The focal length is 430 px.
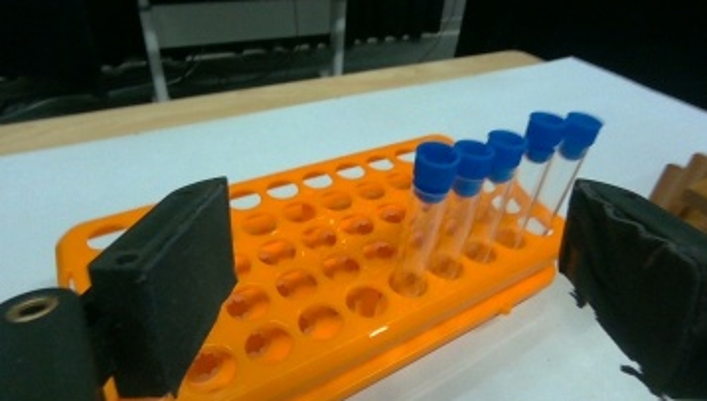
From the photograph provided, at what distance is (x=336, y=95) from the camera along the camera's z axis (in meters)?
0.509

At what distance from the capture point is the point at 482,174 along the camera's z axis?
0.555ft

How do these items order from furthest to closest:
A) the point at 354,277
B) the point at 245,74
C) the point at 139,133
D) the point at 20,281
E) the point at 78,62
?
the point at 245,74, the point at 78,62, the point at 139,133, the point at 20,281, the point at 354,277

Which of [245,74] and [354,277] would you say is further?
[245,74]

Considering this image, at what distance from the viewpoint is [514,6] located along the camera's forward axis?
137.2cm

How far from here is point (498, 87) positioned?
521 mm

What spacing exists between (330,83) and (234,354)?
1.393 feet

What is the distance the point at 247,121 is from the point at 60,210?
0.564 ft

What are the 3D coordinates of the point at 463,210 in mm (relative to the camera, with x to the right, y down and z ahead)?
(47, 4, 183)

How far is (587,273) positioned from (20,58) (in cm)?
201.5

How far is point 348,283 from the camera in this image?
0.650 ft

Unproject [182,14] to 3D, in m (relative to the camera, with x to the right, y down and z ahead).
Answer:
(-0.627, -0.681, 1.554)

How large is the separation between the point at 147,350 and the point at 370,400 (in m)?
0.158

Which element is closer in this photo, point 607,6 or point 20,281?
point 20,281

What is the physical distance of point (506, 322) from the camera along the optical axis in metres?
0.243

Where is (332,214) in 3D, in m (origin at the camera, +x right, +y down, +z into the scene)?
(-0.011, 0.007, 0.233)

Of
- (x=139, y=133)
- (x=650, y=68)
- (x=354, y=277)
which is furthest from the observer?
(x=650, y=68)

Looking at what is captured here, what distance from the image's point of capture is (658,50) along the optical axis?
990 millimetres

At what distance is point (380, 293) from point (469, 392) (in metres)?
0.069

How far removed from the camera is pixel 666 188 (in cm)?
26.0

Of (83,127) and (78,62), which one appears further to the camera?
(78,62)

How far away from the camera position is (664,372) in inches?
2.71

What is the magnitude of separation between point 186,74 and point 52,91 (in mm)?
513
